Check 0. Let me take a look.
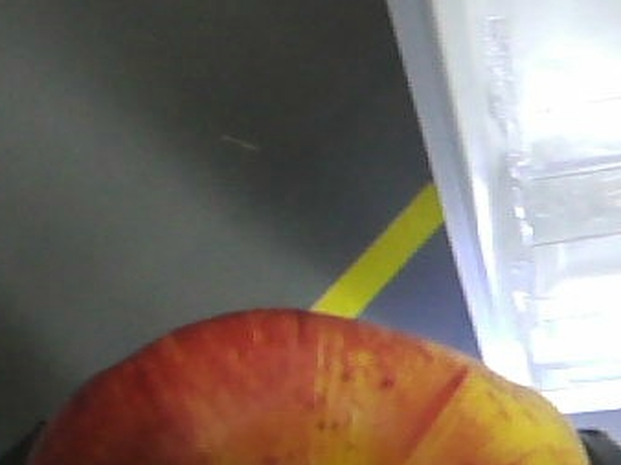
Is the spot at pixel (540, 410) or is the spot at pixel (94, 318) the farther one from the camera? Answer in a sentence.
I'd go with the spot at pixel (94, 318).
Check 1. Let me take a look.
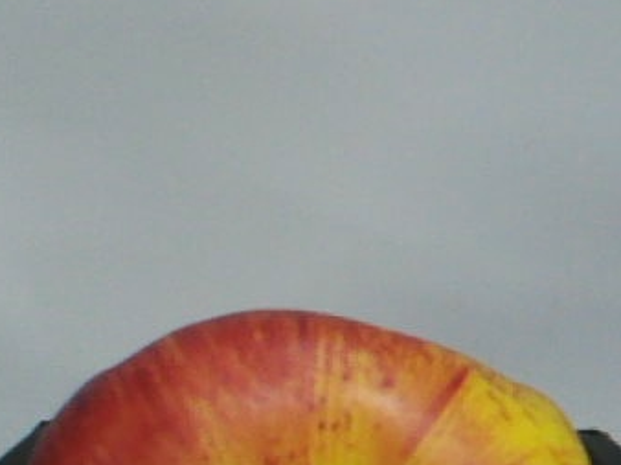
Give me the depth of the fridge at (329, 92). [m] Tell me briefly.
0.21 metres.
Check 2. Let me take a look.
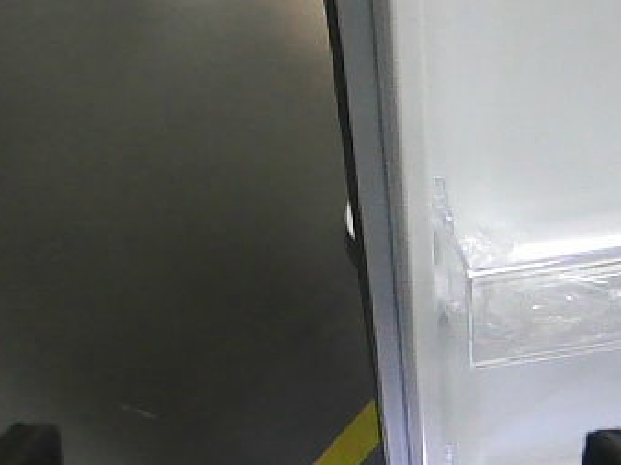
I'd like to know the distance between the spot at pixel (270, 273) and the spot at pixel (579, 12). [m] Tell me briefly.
1.19 metres
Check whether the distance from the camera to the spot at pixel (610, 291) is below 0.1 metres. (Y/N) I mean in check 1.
N
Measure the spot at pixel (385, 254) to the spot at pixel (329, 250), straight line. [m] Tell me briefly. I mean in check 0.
approx 0.08 metres
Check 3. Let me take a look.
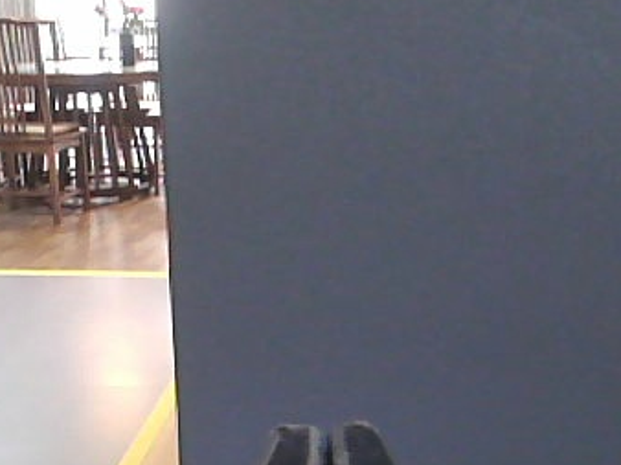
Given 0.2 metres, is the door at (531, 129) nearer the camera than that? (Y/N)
N
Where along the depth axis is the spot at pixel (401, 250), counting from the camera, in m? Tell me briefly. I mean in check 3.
0.51 metres.
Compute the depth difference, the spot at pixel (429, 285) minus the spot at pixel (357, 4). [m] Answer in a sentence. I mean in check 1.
I'd say 0.03 metres.
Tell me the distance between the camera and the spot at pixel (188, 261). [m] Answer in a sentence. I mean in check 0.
It's about 1.34 metres away.
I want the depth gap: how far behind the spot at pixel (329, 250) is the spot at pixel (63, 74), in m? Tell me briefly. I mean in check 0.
0.31 metres more distance.
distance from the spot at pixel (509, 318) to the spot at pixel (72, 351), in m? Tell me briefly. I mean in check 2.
Roughly 1.20 metres in a straight line.
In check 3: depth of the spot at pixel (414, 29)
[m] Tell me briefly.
Looks like 0.48 metres.
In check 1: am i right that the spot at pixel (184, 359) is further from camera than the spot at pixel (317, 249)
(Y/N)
N
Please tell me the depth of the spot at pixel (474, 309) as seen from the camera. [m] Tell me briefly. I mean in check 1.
Approximately 0.24 metres.
